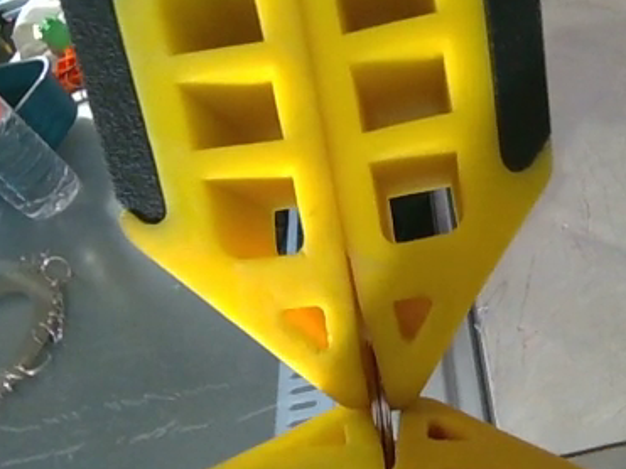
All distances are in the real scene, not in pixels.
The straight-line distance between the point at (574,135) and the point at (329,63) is 435 mm.
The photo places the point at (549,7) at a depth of 558 mm.
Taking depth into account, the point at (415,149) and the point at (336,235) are 13 mm apart.
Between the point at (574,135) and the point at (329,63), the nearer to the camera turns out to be the point at (329,63).
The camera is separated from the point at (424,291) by 78 mm.
